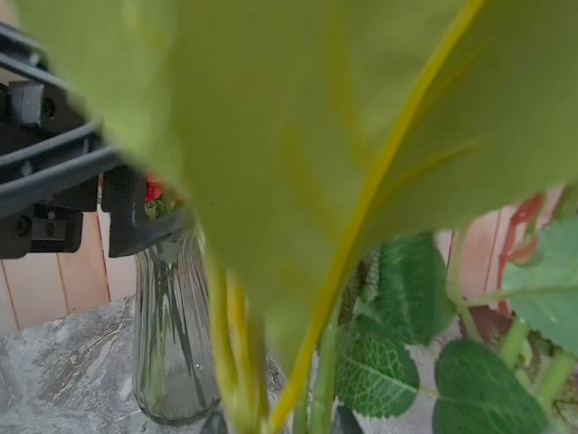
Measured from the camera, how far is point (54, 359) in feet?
1.712

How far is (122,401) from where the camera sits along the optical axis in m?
0.462

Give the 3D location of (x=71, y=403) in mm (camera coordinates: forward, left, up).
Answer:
(461, 244, -193)

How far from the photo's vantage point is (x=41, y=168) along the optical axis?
0.318ft

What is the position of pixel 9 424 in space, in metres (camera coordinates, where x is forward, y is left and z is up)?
(0.434, 0.295, -0.204)

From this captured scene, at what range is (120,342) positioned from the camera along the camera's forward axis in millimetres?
551

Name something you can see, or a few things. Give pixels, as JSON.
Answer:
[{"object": "clear glass vase", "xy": [171, 333]}]

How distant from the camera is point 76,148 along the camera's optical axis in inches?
3.83

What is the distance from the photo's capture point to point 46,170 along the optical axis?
95 millimetres

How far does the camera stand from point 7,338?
21.92 inches

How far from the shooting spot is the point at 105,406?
457mm
